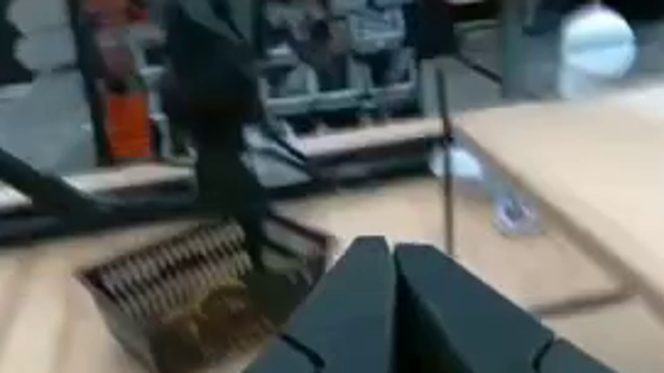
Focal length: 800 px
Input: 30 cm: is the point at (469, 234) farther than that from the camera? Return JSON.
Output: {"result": true}
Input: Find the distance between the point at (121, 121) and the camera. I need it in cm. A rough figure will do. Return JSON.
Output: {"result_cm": 259}
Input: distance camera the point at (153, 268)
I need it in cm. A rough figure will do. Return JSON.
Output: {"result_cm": 58}
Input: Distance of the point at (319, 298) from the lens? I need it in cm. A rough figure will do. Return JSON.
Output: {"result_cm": 9}
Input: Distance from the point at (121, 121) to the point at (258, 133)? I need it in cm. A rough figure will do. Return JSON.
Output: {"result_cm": 192}
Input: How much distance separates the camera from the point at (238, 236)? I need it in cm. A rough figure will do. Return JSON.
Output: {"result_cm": 62}
